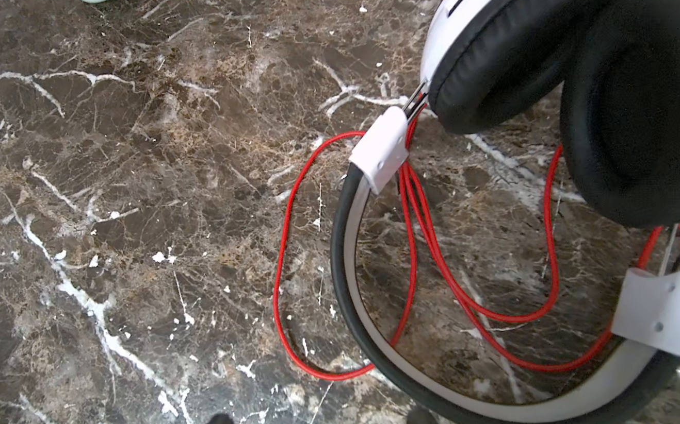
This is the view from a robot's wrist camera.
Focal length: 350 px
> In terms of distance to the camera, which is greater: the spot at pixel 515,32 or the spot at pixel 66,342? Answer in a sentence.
In terms of distance to the camera, between the spot at pixel 515,32 and the spot at pixel 66,342 the larger belongs to the spot at pixel 66,342.
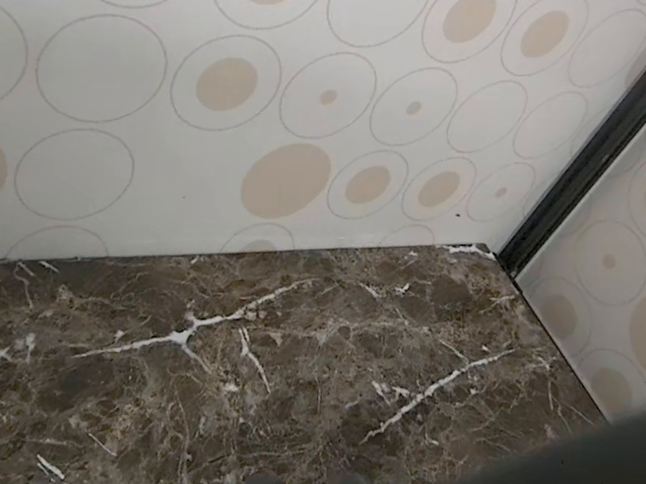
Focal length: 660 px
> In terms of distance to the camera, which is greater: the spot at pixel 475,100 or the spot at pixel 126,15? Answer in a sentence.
In terms of distance to the camera, between the spot at pixel 475,100 and the spot at pixel 126,15 the larger belongs to the spot at pixel 475,100.
